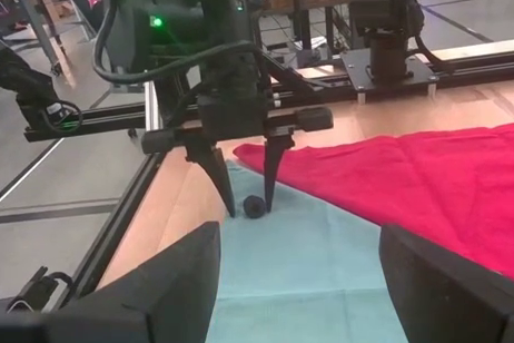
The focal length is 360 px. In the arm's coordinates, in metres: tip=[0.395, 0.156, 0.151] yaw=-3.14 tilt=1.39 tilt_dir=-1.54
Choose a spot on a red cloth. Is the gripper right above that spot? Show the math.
Red cloth: pixel (510, 190)
Where the gripper would land: below the picture
Gap right in the picture ≈ 0.195 m
Gap up in the picture ≈ 0.208 m
Picture right, in the arm's axes = (cos(yaw), sin(yaw)) = (cos(-3.14), sin(-3.14)) = (-1.000, -0.002)
Picture up, in the arm's axes = (-sin(yaw), cos(yaw)) = (0.002, -1.000)
Move = gap right * picture right + gap up * picture up = 0.195 * (-1.000, -0.002) + 0.208 * (0.002, -1.000) = (-0.195, -0.208) m
Goal = tip + move = (0.395, 0.156) + (-0.195, -0.208) = (0.200, -0.052) m
Distance to move = sqrt((-0.195)^2 + (-0.208)^2) = 0.285 m
Lined up (within 0.02 m)? 0.285 >= 0.02, so no
